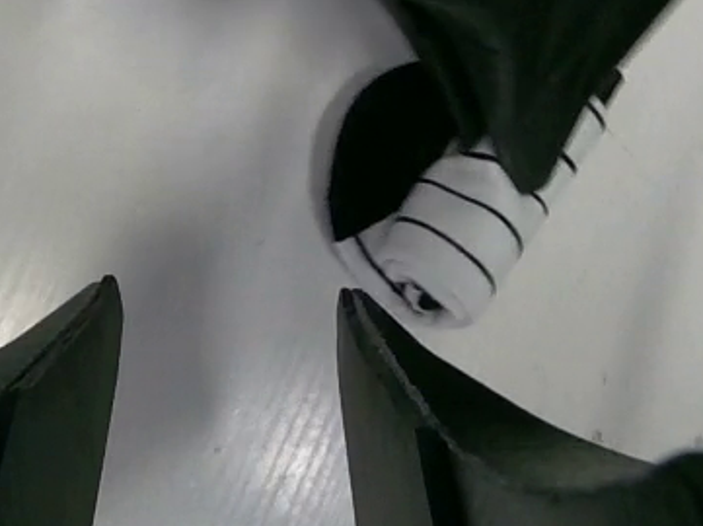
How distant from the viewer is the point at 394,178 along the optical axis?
0.245 meters

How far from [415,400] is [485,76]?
0.120 m

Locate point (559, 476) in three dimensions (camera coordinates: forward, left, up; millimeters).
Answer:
(68, -17, -18)

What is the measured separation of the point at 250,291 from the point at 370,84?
0.079 meters

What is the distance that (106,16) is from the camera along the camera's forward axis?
232 millimetres

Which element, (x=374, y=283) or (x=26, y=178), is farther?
(x=374, y=283)

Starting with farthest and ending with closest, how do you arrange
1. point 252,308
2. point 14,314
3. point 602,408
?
point 602,408 → point 252,308 → point 14,314

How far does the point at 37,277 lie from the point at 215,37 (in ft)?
0.312

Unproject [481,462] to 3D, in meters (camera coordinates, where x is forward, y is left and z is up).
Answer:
(0.071, -0.011, -0.018)

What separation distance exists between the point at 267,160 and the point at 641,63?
0.473 feet

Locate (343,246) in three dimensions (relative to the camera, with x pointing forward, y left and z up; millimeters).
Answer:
(250, 3, 6)

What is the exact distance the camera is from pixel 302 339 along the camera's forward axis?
0.245 metres

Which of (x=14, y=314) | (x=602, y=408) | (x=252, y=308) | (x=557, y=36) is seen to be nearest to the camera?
(x=557, y=36)

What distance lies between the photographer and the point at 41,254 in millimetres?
223

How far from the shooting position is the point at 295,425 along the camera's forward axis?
243 mm

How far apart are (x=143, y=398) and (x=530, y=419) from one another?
164 mm

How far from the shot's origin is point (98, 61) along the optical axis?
23.0 cm

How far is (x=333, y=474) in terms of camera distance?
0.246 metres

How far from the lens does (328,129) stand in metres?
0.251

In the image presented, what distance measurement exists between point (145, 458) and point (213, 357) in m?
0.036

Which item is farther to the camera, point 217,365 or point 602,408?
point 602,408

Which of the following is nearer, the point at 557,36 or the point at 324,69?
the point at 557,36

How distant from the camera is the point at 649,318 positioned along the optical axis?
281 mm
